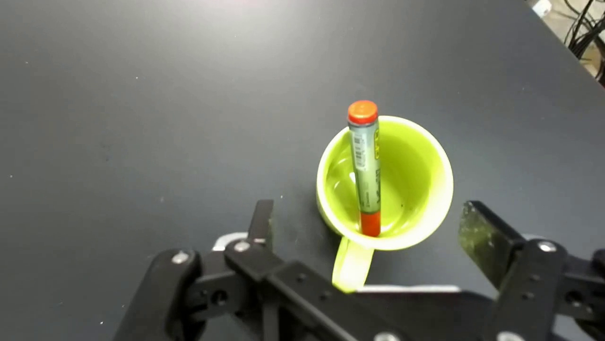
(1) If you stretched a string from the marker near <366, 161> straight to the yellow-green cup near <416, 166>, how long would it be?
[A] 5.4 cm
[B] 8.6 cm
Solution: [A]
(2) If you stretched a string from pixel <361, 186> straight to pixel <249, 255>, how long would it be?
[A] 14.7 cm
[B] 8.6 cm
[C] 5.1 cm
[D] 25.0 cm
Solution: [A]
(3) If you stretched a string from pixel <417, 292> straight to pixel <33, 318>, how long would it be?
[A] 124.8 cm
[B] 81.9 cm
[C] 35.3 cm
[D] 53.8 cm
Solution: [C]
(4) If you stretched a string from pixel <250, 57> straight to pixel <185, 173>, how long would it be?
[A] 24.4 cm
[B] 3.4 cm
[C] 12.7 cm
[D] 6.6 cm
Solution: [C]
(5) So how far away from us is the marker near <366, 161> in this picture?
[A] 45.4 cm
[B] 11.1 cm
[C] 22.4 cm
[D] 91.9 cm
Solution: [C]
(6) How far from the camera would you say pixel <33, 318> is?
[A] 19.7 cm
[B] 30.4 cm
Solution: [B]
